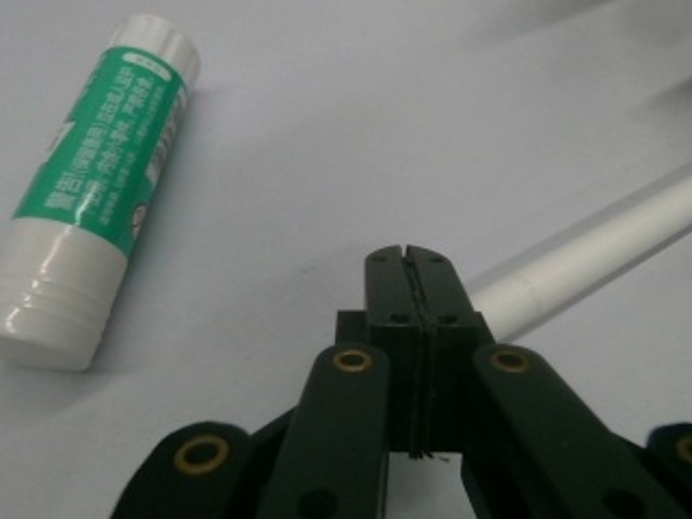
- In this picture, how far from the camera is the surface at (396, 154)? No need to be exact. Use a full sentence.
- From the viewpoint of this photo, the surface at (396, 154) is 15 cm away.
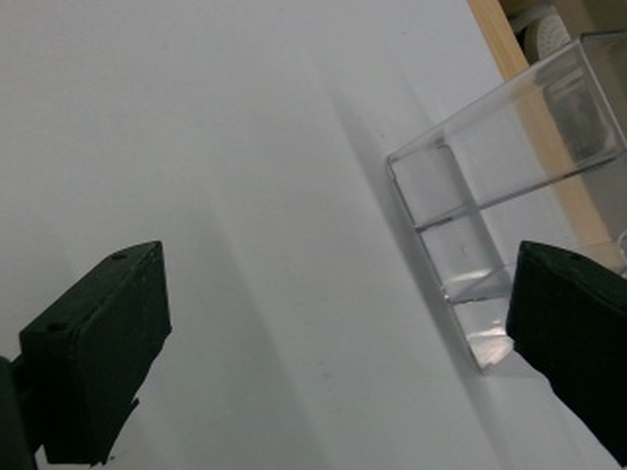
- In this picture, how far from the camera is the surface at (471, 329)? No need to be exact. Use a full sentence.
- From the viewpoint of this photo, the surface at (471, 329) is 23 cm away.
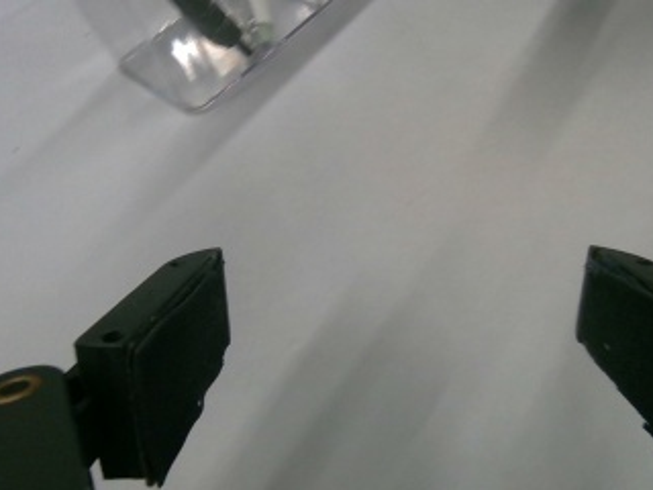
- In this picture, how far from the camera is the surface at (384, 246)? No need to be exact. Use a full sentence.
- From the viewpoint of this photo, the surface at (384, 246) is 16 cm away.
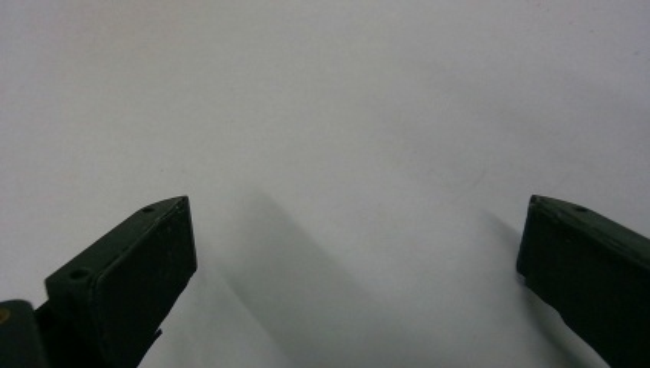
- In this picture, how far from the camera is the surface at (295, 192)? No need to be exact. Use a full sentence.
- From the viewpoint of this photo, the surface at (295, 192) is 12 cm away.
